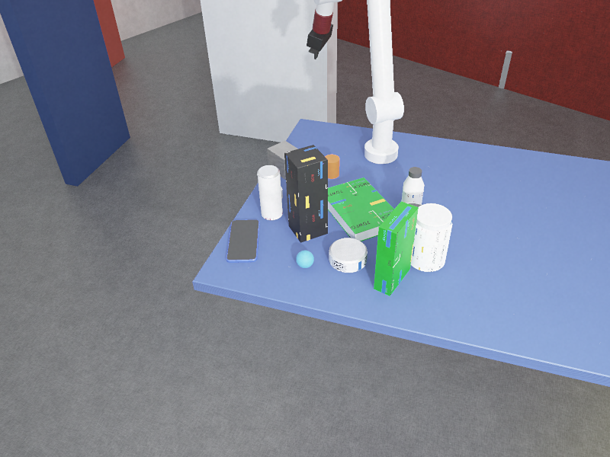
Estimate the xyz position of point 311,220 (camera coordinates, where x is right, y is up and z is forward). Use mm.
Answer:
(15, 18, 1256)

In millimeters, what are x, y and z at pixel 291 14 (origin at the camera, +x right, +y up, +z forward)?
(-67, 1082, 2756)

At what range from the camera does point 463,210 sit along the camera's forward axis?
1.361 meters

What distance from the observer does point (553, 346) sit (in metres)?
1.041

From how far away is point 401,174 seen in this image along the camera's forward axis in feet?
4.884

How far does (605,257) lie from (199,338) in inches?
58.81

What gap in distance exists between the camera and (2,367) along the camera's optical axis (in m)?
2.088

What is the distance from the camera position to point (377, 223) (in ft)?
4.215

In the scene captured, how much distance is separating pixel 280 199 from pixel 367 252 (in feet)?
0.852

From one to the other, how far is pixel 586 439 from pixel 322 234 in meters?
1.236

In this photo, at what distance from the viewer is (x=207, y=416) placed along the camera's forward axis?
190.8 cm

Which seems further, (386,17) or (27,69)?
(27,69)

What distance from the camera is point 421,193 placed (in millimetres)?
1289

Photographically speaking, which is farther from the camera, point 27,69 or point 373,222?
point 27,69

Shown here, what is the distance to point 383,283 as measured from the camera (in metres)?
1.136

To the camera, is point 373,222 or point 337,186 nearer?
point 373,222

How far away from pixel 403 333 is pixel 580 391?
4.006 feet
